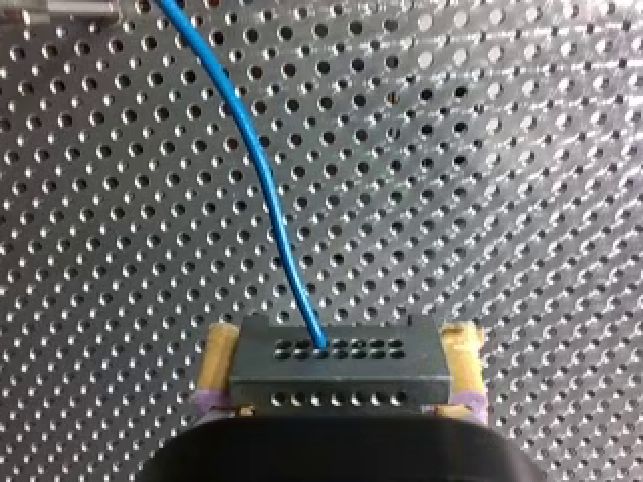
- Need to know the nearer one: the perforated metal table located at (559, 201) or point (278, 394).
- Point (278, 394).
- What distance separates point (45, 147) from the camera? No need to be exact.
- 385 mm.
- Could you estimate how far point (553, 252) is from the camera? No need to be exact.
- 387 mm.
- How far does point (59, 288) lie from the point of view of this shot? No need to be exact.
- 419 mm.
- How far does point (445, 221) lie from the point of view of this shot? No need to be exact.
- 385 mm.
